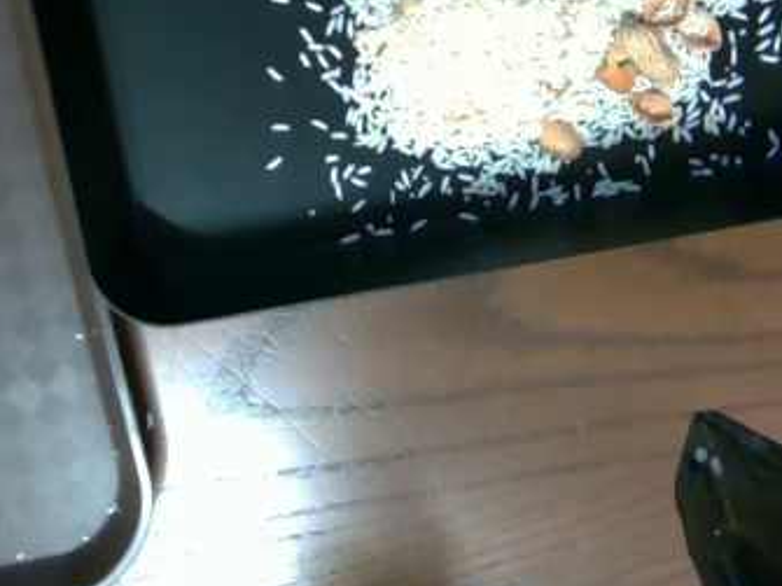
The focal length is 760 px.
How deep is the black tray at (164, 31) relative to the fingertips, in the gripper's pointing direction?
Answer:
Around 201 mm forward.
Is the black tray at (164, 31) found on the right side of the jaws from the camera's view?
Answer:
No.
